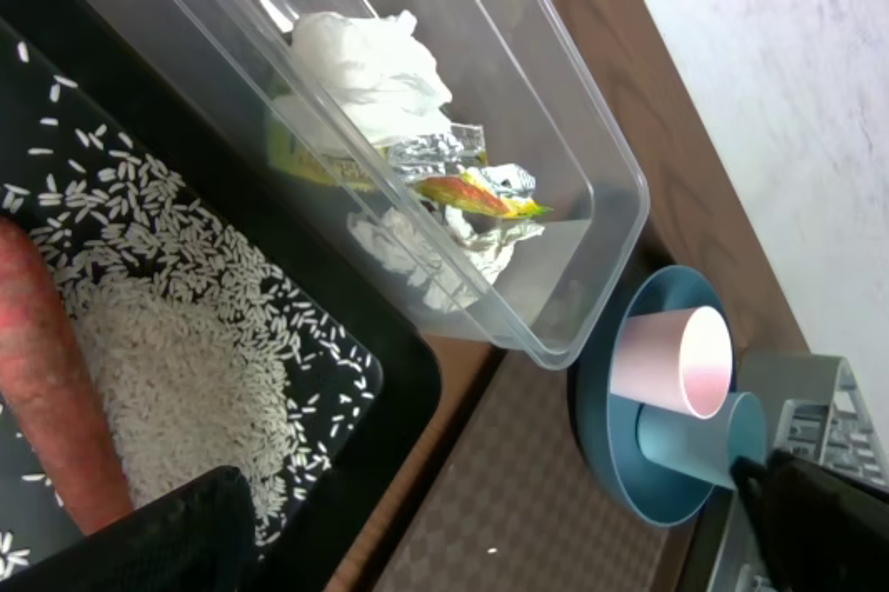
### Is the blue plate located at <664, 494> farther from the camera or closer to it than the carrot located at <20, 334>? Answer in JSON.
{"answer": "farther"}

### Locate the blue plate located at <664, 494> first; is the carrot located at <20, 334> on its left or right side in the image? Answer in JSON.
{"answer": "left"}

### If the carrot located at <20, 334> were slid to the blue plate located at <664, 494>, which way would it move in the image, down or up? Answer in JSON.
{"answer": "down"}

